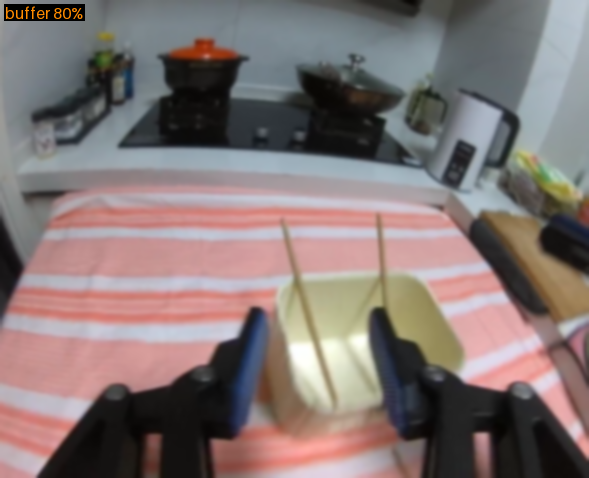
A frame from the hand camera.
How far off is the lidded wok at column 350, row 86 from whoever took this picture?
About 639 mm
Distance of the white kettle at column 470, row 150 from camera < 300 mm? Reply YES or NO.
NO
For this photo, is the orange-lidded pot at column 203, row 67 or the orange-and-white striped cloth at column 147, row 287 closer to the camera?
The orange-and-white striped cloth
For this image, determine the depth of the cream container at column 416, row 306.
About 296 mm
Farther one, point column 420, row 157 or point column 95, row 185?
Point column 420, row 157
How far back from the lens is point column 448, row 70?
About 903 mm
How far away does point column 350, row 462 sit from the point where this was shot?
About 247 mm
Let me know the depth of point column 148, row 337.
About 323 mm
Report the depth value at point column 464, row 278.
About 493 mm
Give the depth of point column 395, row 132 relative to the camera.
About 938 mm
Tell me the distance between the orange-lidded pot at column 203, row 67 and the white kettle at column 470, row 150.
About 659 mm
